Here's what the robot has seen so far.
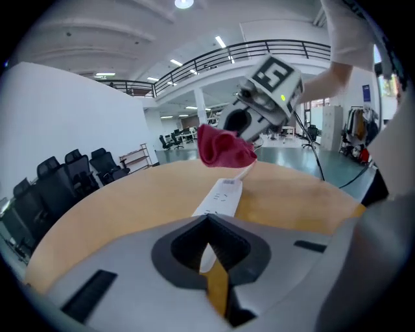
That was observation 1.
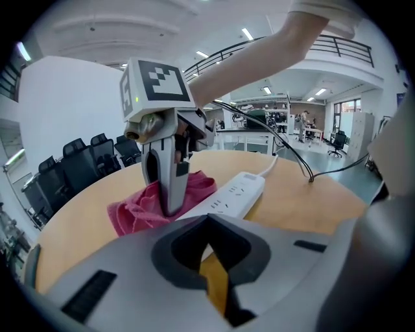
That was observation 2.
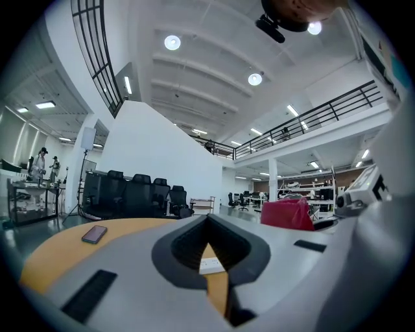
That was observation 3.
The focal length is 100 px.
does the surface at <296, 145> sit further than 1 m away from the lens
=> yes
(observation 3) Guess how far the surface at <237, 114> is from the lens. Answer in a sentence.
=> The distance from the camera to the surface at <237, 114> is 6.53 m.
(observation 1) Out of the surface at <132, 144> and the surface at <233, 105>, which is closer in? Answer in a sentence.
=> Looking at the surface at <132, 144> and the surface at <233, 105>, what sits nearer the lens is the surface at <233, 105>.
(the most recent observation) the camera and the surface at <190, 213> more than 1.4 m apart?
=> yes
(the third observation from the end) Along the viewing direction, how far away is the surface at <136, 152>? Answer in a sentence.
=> The camera sees the surface at <136, 152> at a depth of 2.33 m.
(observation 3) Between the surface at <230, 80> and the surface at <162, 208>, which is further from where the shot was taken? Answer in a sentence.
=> Between the surface at <162, 208> and the surface at <230, 80>, the more distant from the lens is the surface at <230, 80>.
